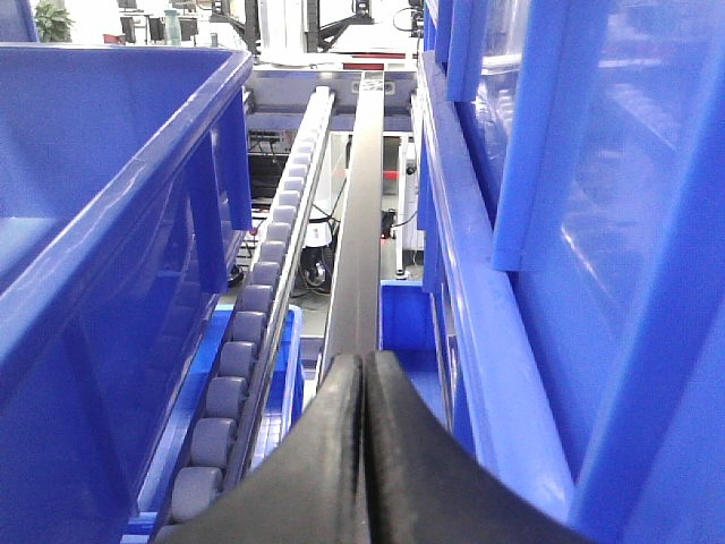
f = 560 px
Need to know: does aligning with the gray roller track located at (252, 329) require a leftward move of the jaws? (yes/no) yes
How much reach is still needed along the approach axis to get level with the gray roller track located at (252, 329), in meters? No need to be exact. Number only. 0.30
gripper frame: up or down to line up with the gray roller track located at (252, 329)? down
